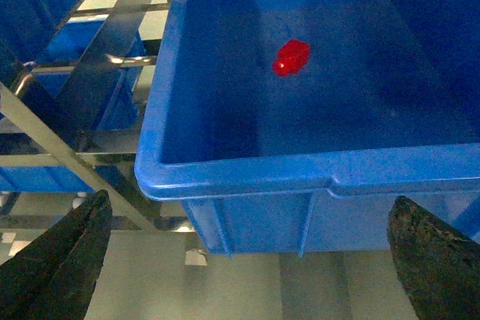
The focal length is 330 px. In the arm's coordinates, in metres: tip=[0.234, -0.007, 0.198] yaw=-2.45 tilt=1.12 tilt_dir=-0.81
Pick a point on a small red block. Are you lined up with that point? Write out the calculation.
Small red block: pixel (290, 57)
Where the gripper would land if lowered straight down: (262, 302)
Gap right in the image ≈ 0.059 m
Gap up in the image ≈ 0.325 m
Image right, in the arm's axes = (cos(yaw), sin(yaw)) = (cos(-2.45), sin(-2.45)) = (-0.770, -0.638)
Image up, in the arm's axes = (-sin(yaw), cos(yaw)) = (0.638, -0.770)
Move = gap right × image right + gap up × image up = 0.059 × (-0.770, -0.638) + 0.325 × (0.638, -0.770) = (0.162, -0.288) m
Goal = tip + move = (0.234, -0.007) + (0.162, -0.288) = (0.396, -0.295) m
Length of the move = √(0.162² + (-0.288)²) = 0.330 m
Lined up (within 0.02 m)? 0.330 ≥ 0.02, so no
